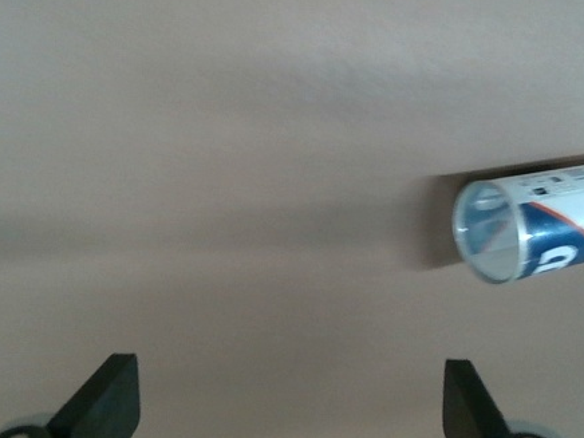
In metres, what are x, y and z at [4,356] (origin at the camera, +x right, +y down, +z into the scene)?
(-0.173, 0.083, 0.328)

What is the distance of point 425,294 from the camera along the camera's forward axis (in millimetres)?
415

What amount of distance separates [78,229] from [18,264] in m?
0.039

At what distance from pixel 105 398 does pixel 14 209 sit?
0.212 meters

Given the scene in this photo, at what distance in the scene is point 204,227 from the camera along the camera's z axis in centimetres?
34.3

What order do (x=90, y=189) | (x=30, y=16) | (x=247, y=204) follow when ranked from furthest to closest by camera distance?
(x=247, y=204), (x=90, y=189), (x=30, y=16)

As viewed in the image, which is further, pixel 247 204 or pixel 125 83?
pixel 247 204

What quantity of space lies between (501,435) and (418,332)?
319 mm

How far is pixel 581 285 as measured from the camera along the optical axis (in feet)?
1.548

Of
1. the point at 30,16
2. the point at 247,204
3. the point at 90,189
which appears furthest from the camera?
the point at 247,204

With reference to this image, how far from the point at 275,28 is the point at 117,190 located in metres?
0.139

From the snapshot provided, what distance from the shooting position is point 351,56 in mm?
341

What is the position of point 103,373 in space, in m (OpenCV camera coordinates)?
(-0.049, 0.040, 0.142)

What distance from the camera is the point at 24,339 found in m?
0.329

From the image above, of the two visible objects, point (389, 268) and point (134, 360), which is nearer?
point (134, 360)

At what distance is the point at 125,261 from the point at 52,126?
92mm

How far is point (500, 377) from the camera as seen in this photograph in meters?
0.469

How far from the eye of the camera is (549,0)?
37.5 centimetres

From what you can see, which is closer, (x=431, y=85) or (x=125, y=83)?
(x=125, y=83)

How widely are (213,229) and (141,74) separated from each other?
0.350ft

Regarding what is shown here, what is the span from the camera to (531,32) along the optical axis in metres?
0.378

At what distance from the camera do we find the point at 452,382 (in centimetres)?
14.0

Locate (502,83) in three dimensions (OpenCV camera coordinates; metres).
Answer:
(0.162, -0.104, 0.384)
